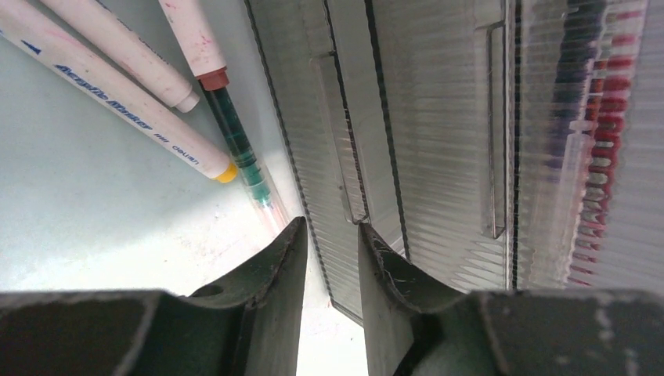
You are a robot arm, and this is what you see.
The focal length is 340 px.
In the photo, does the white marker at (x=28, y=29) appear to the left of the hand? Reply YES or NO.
YES
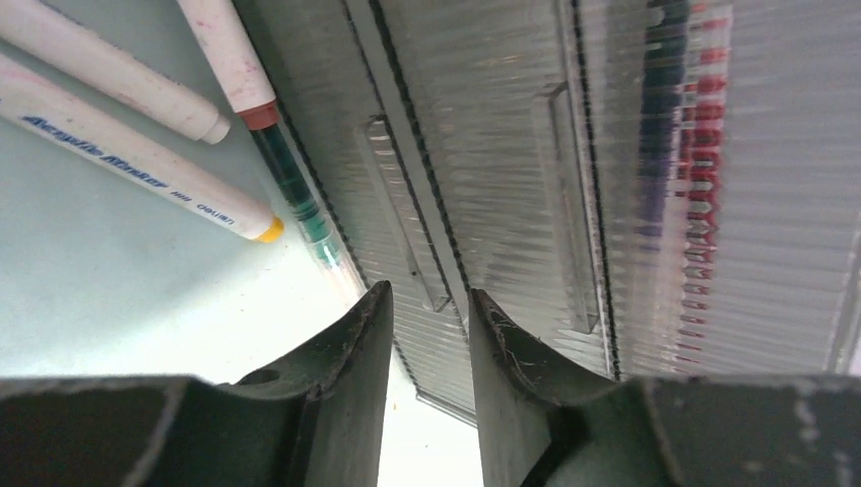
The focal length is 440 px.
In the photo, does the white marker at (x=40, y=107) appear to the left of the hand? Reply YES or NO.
YES
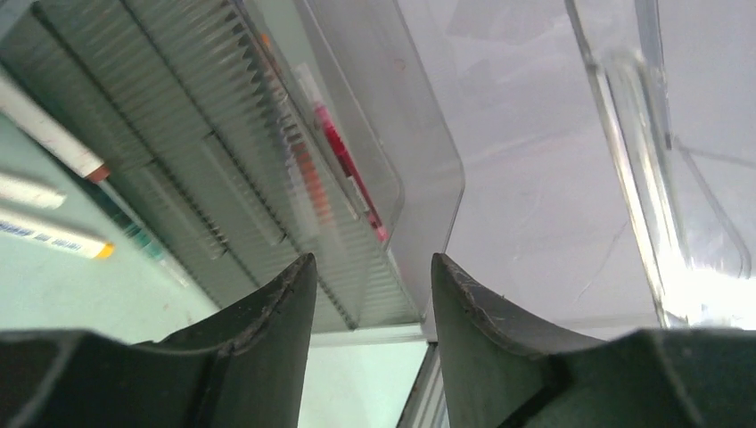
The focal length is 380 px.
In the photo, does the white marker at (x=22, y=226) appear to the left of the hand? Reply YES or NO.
YES
